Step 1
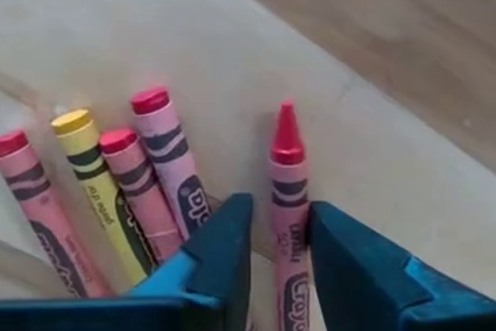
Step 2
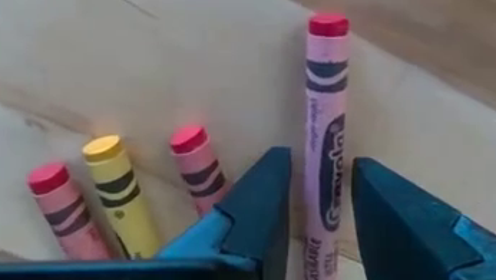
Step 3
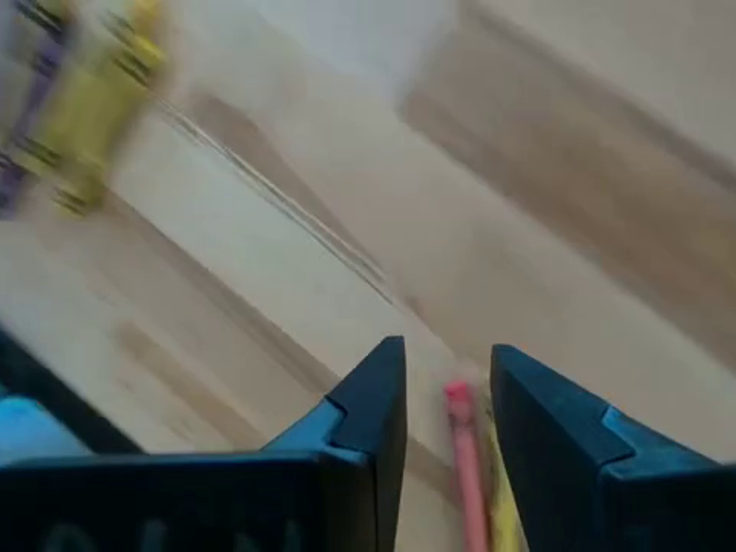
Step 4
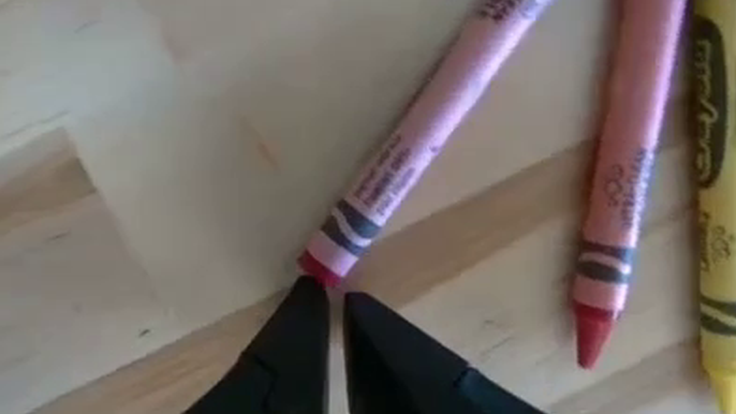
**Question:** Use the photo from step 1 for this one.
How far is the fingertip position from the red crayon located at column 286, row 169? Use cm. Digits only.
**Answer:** 1.5

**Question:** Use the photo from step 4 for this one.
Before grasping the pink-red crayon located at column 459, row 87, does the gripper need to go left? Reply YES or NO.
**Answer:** NO

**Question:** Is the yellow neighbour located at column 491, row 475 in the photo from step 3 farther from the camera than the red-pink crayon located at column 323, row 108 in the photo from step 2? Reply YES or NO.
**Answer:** YES

